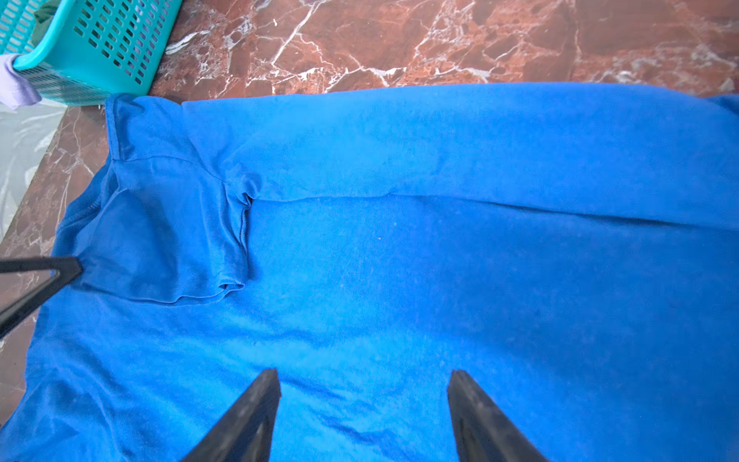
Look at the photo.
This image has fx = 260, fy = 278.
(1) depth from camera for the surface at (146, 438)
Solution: 9.1 inches
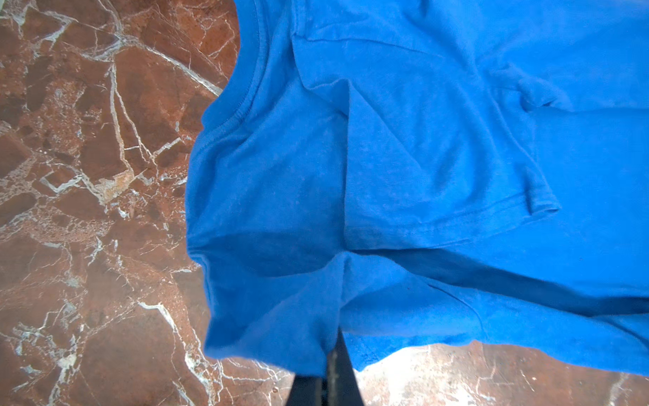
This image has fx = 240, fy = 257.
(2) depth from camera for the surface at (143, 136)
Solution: 8.0 inches
